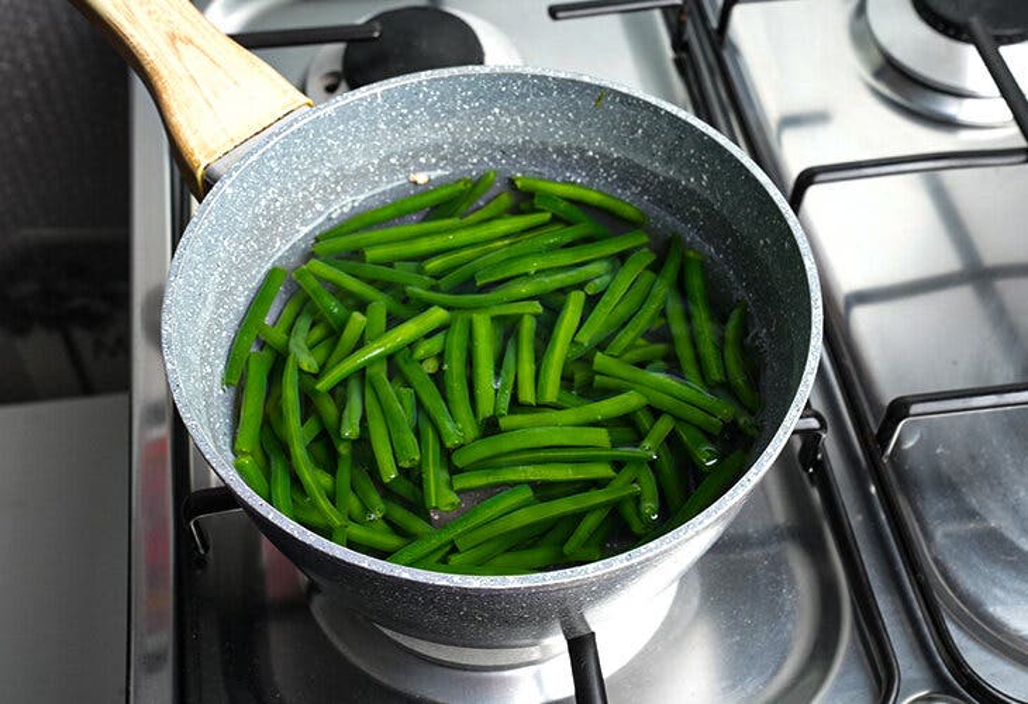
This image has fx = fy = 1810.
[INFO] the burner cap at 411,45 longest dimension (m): 0.06
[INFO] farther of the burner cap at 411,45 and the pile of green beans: burner cap
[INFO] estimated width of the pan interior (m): 0.22
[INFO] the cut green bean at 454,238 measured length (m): 0.07
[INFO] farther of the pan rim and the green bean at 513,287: green bean
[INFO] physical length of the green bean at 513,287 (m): 0.08
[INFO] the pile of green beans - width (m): 0.20
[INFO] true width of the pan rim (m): 0.21
